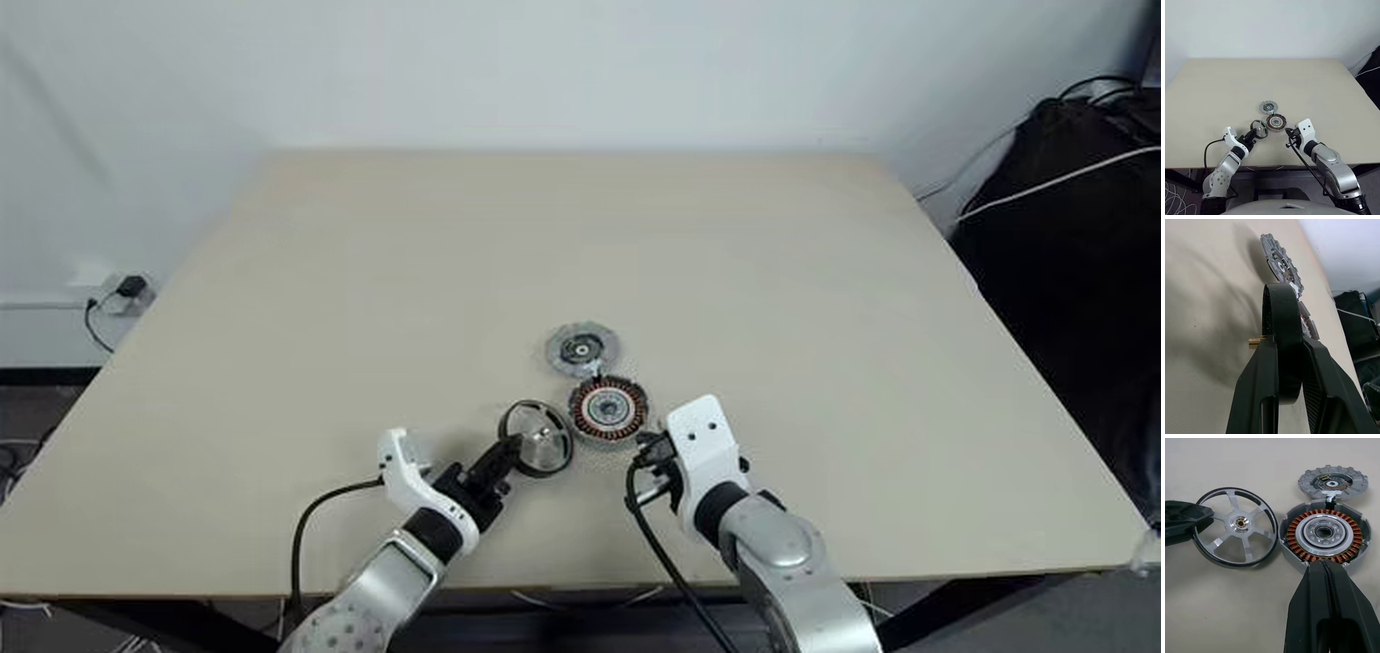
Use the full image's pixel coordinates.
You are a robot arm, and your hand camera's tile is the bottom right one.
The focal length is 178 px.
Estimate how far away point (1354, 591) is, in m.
0.07
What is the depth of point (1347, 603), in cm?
6.1
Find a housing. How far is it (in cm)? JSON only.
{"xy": [1324, 534], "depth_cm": 17.9}
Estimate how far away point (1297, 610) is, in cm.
6.3
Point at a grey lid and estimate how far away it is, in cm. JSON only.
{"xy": [1332, 481], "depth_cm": 24.2}
